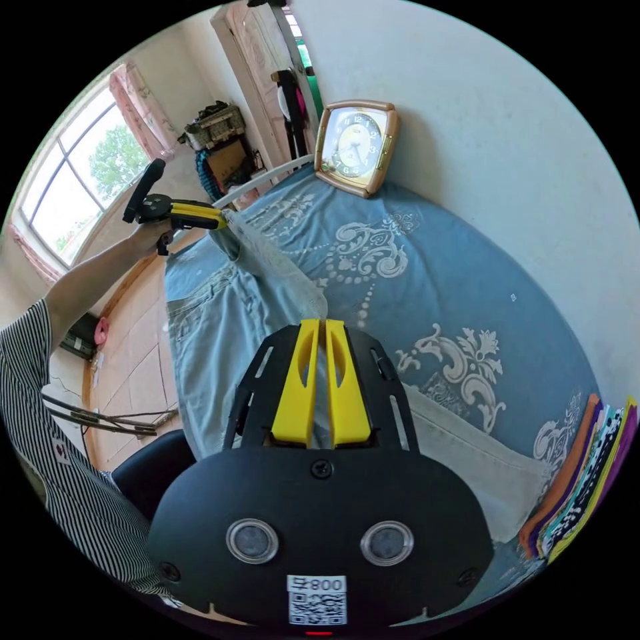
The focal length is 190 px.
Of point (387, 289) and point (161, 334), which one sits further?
point (161, 334)

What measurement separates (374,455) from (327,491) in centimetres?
1.8

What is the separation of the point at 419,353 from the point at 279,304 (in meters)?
0.346

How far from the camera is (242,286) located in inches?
19.98

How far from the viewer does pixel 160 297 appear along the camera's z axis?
5.153ft

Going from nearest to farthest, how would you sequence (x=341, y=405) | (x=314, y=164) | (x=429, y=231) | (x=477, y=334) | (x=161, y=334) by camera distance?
(x=341, y=405), (x=477, y=334), (x=429, y=231), (x=314, y=164), (x=161, y=334)

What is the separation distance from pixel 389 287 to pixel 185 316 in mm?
627

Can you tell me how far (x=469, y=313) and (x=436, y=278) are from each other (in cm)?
12.0

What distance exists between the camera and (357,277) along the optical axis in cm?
46.7

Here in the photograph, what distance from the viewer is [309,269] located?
0.512 metres

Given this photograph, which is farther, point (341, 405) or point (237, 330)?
point (237, 330)

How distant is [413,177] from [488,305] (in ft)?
1.755

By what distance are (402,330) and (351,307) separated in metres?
0.128

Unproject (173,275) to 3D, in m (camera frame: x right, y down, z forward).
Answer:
(-0.668, -0.227, 0.655)

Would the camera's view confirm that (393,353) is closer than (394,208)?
Yes

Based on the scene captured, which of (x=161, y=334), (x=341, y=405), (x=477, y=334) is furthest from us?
(x=161, y=334)

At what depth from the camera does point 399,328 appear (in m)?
0.392

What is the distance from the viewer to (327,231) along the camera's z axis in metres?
0.562

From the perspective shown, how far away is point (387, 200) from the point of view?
1.866ft

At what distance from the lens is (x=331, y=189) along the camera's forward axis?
2.174 feet

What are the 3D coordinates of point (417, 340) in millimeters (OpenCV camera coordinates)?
(202, 30, 372)

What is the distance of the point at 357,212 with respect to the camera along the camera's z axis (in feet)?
1.880

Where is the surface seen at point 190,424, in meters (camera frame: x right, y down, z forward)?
(-0.345, 0.253, 0.370)
